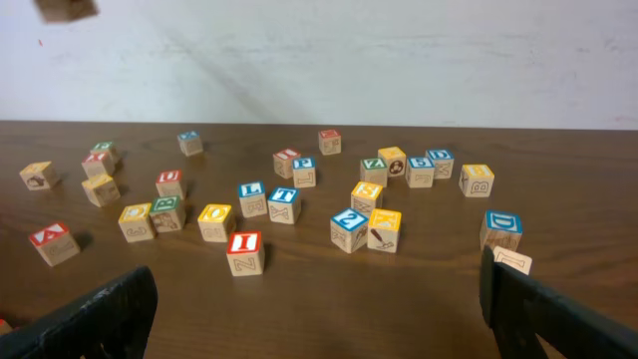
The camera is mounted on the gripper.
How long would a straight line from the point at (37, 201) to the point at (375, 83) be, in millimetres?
544 mm
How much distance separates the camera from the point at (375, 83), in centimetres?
56.6 cm
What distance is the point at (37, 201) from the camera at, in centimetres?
44.6 cm
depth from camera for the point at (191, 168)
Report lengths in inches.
19.8 in
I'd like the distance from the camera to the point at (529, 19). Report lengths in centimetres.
48.3 cm
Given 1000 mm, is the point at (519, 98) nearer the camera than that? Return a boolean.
true
